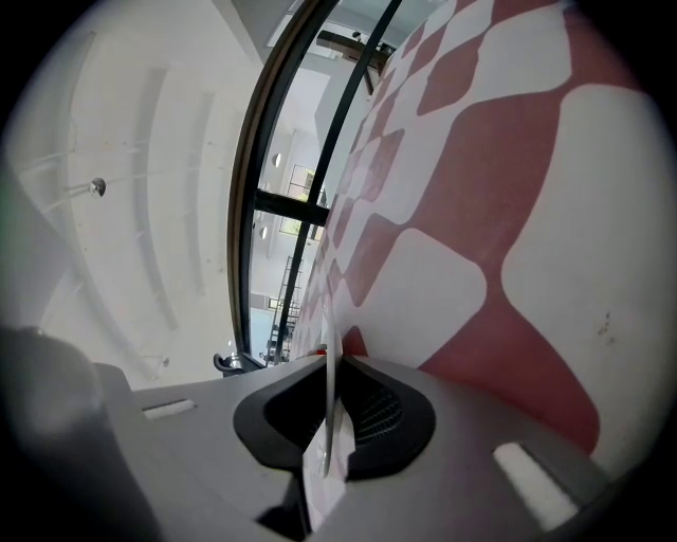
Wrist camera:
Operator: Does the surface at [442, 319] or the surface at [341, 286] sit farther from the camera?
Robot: The surface at [341, 286]
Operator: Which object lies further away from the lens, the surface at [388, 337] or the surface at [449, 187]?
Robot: The surface at [388, 337]
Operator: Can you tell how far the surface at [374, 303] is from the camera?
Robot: 121 mm
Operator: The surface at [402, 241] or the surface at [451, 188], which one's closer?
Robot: The surface at [451, 188]
